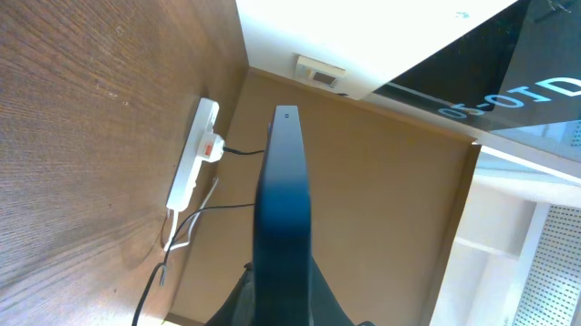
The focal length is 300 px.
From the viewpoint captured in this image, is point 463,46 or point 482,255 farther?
point 482,255

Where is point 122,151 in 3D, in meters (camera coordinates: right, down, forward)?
(-0.173, -0.012, 0.304)

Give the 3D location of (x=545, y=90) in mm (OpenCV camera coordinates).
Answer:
(541, -153, 621)

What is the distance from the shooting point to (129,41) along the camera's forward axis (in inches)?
10.15

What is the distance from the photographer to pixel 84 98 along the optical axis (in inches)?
8.80

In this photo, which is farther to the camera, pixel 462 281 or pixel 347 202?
pixel 462 281

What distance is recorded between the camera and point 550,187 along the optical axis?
1.53m

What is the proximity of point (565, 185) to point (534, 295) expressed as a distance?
94.3 centimetres

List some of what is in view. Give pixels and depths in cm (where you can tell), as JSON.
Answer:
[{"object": "white socket", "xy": [192, 155], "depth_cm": 51.1}, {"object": "brown bench", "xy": [72, 136], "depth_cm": 22.2}, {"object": "black charger cable", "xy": [242, 151]}, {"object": "phone", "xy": [283, 208], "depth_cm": 6.0}]

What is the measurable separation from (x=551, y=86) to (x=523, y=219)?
199.0 cm

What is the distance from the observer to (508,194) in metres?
2.11

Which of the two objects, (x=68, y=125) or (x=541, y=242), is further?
(x=541, y=242)

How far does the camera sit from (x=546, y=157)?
104.4cm

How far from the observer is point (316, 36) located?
0.59 m

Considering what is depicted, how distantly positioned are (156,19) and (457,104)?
827 millimetres

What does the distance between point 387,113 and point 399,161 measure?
0.16 meters

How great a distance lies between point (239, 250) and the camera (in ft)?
2.98

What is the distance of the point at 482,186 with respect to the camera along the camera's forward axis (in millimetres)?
2100
